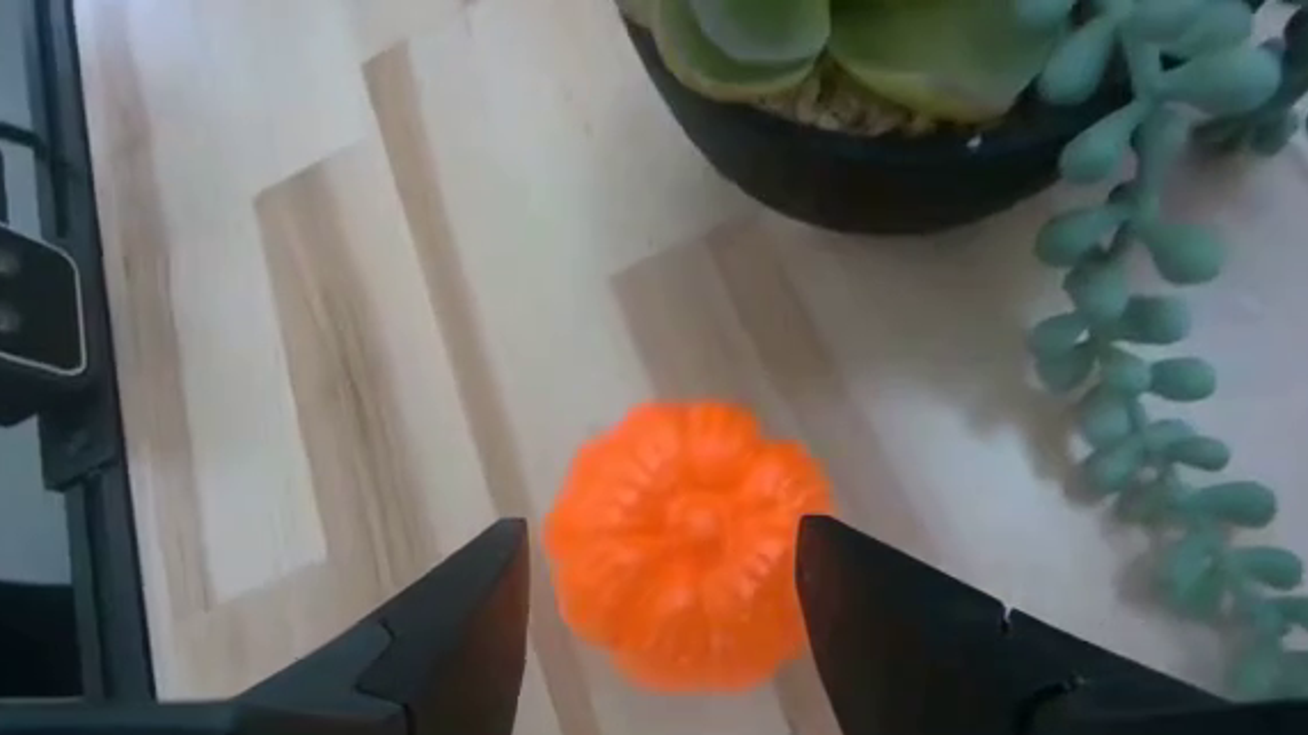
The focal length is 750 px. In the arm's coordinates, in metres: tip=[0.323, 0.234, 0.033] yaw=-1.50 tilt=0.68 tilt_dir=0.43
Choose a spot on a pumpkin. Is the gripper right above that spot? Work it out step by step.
Pumpkin: pixel (688, 546)
Spot straight below the gripper: (678, 547)
Error right in the image ~ 0.001 m
Error up in the image ~ 0.000 m
Image right, in the arm's axes = (cos(yaw), sin(yaw)) = (cos(-1.50), sin(-1.50)) = (0.071, -0.997)
Image up, in the arm's axes = (-sin(yaw), cos(yaw)) = (0.997, 0.071)
Move = error right * image right + error up * image up = 0.001 * (0.071, -0.997) + 0.000 * (0.997, 0.071) = (0.000, -0.001) m
Goal = tip + move = (0.323, 0.234) + (0.000, -0.001) = (0.323, 0.233) m
Distance to move = sqrt(0.000**2 + (-0.001)**2) = 0.001 m
Lined up (within 0.02 m)? 0.001 < 0.02, so yes
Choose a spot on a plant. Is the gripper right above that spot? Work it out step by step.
Plant: pixel (892, 92)
Spot straight below the gripper: (678, 547)
Error right in the image ~ 0.035 m
Error up in the image ~ 0.059 m
Image right, in the arm's axes = (cos(yaw), sin(yaw)) = (cos(-1.50), sin(-1.50)) = (0.071, -0.997)
Image up, in the arm's axes = (-sin(yaw), cos(yaw)) = (0.997, 0.071)
Move = error right * image right + error up * image up = 0.035 * (0.071, -0.997) + 0.059 * (0.997, 0.071) = (0.061, -0.031) m
Goal = tip + move = (0.323, 0.234) + (0.061, -0.031) = (0.384, 0.203) m
Distance to move = sqrt(0.061**2 + (-0.031)**2) = 0.068 m
Lined up (within 0.02 m)? 0.068 >= 0.02, so no
